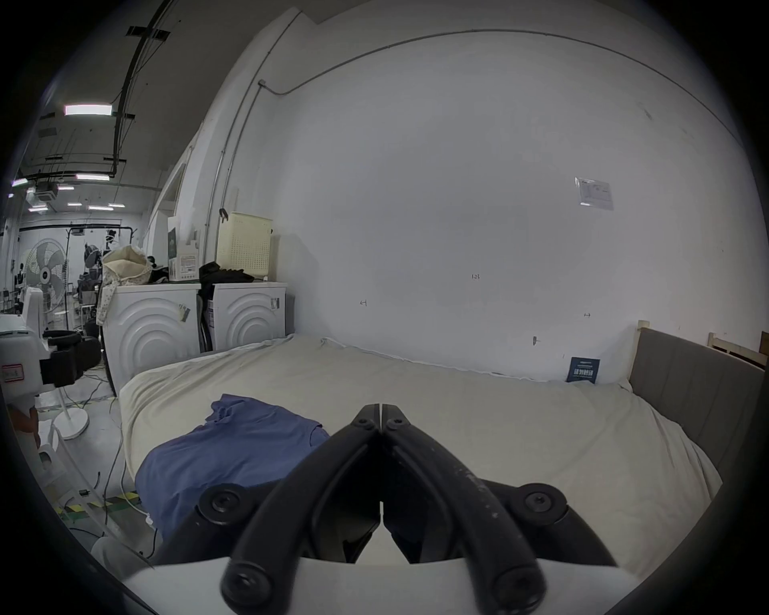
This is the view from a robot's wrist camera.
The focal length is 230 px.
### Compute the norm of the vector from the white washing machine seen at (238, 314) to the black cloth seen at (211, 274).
The distance of the white washing machine seen at (238, 314) from the black cloth seen at (211, 274) is about 30.0 cm.

